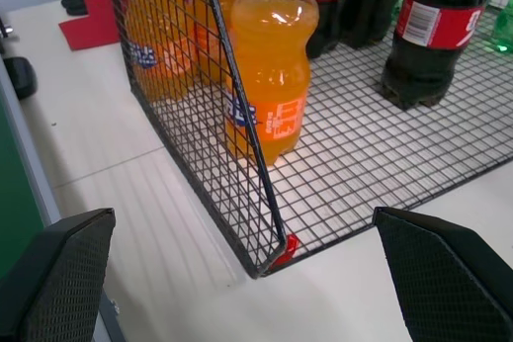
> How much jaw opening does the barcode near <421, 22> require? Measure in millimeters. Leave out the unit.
21
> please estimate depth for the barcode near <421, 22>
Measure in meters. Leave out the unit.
0.308
